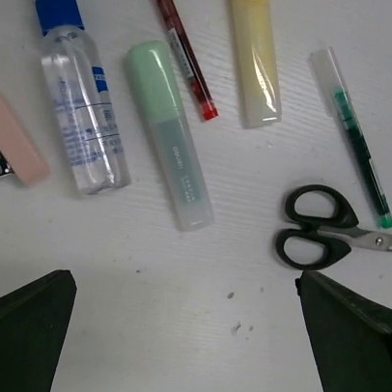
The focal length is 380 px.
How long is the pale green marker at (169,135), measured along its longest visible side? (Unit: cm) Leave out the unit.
12.0
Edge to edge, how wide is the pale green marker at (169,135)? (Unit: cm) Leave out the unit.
2.8
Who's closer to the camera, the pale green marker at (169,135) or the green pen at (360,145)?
pale green marker
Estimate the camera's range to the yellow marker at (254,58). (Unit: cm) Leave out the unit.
23.9
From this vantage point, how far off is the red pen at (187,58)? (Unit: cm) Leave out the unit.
23.3
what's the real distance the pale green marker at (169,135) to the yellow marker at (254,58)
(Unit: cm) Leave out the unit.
7.4
